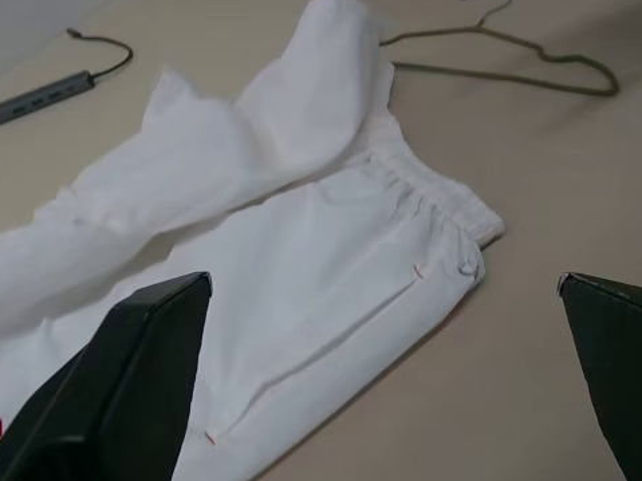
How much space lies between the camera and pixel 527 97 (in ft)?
1.368

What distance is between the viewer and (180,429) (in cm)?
8.5

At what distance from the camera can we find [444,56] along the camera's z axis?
0.492 m

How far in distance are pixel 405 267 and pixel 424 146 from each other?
12.8cm

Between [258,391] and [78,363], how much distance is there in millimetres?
216

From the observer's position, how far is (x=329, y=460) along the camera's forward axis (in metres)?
0.249

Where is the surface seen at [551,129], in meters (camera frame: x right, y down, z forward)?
(0.167, -0.081, 0.382)

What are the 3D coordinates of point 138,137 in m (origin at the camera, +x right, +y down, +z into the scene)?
(-0.130, -0.074, 0.385)

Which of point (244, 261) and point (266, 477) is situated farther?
point (244, 261)

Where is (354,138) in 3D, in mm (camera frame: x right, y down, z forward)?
(26, -78, 410)

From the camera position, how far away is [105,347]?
7.0 centimetres

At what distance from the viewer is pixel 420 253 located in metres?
0.320

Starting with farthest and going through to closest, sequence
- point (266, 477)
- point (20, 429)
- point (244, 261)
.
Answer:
point (244, 261)
point (266, 477)
point (20, 429)

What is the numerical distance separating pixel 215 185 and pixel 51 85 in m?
0.382

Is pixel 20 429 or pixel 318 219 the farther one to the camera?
pixel 318 219

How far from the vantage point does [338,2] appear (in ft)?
1.284

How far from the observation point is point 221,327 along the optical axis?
1.024ft

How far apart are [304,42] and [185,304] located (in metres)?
0.358

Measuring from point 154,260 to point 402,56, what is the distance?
307mm

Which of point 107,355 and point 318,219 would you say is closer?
point 107,355

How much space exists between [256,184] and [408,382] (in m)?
0.177

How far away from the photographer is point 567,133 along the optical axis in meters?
0.374

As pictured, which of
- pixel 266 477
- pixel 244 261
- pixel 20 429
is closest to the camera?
pixel 20 429
